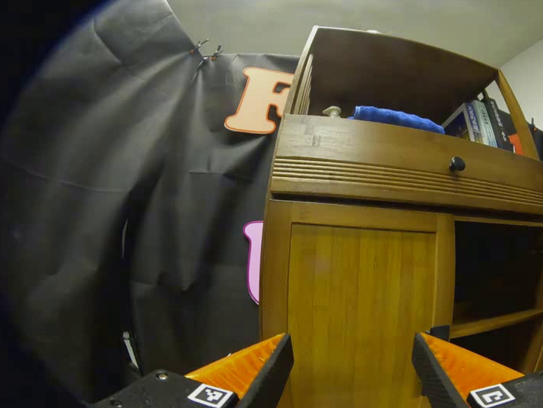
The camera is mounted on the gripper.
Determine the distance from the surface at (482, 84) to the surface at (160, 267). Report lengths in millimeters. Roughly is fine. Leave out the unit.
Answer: 1074
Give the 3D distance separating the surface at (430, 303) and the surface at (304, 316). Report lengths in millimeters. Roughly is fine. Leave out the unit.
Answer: 174
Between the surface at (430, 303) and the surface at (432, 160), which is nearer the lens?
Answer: surface at (430, 303)
